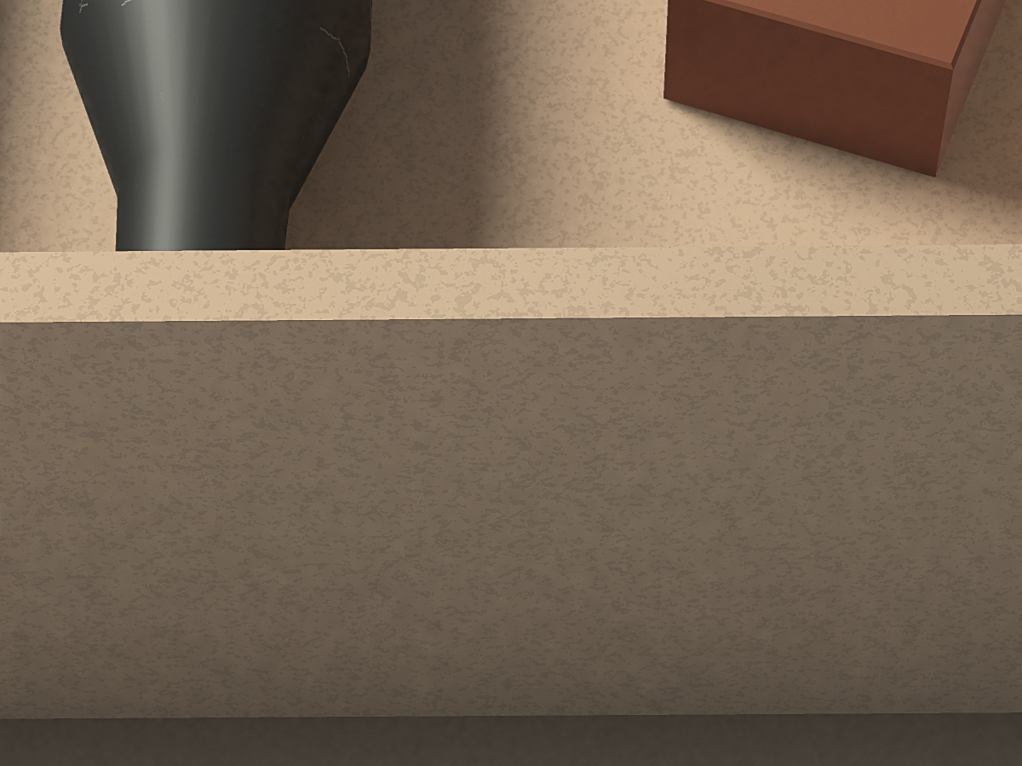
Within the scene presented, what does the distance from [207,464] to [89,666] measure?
2.71 inches

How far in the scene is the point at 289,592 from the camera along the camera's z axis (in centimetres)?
49.1

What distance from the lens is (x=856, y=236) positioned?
22.92 inches

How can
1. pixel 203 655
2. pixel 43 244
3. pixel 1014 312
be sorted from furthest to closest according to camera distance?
1. pixel 43 244
2. pixel 203 655
3. pixel 1014 312

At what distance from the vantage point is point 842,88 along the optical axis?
579 mm

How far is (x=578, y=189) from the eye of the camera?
59.0cm

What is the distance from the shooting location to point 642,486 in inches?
18.27

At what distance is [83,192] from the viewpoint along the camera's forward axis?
23.26 inches

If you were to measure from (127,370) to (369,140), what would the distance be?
0.554 ft

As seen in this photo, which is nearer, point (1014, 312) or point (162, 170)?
point (1014, 312)

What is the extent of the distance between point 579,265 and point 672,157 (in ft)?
0.543

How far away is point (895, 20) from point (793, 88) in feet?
0.087

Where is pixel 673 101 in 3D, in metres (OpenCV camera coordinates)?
(0.033, -0.057, 0.602)

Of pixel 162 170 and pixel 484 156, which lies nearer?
pixel 162 170

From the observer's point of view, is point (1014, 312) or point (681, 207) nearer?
point (1014, 312)

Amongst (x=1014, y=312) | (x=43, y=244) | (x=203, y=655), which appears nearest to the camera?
(x=1014, y=312)

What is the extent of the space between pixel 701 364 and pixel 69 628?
5.07 inches

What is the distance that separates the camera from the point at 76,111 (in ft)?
1.978

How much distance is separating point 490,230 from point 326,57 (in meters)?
0.051

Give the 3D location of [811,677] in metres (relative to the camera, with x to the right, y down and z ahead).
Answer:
(0.052, 0.051, 0.514)

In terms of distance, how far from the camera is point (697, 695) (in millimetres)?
520

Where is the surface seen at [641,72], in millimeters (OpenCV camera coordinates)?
(27, -64, 607)

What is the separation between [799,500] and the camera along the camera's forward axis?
46.8 cm
